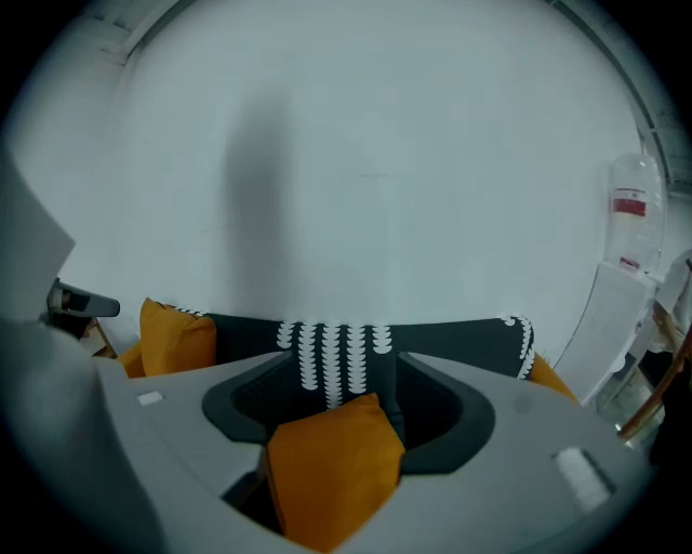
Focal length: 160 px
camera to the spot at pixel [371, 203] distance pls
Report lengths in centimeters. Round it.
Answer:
34 centimeters
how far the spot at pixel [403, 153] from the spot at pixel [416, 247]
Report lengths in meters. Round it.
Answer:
0.21 meters
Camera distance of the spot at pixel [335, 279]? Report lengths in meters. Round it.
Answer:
0.41 meters
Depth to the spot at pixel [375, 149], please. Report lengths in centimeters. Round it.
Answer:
30 centimeters
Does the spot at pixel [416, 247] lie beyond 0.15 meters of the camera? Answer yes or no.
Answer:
Yes
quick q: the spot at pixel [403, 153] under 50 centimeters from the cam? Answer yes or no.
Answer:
Yes
